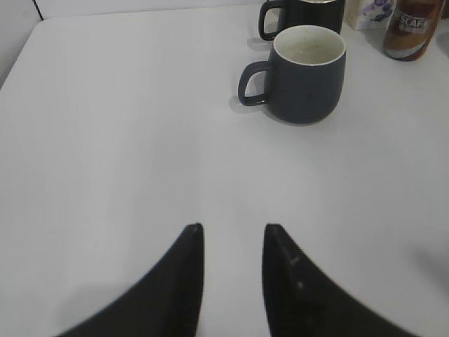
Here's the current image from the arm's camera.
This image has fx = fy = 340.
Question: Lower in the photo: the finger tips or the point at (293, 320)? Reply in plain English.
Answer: The point at (293, 320) is lower in the photo.

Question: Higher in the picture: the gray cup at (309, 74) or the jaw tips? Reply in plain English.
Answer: The gray cup at (309, 74) is higher in the picture.

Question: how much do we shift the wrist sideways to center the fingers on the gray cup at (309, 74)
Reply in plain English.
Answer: Lining my fingers up with the gray cup at (309, 74) takes a sideways move of 3.3 inches right.

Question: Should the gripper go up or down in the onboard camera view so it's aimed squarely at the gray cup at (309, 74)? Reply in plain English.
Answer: The gripper, to aim squarely at the gray cup at (309, 74), must move in the image up.

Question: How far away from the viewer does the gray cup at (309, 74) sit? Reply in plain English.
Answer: In camera coordinates, the gray cup at (309, 74) has a depth of 14.2 inches.

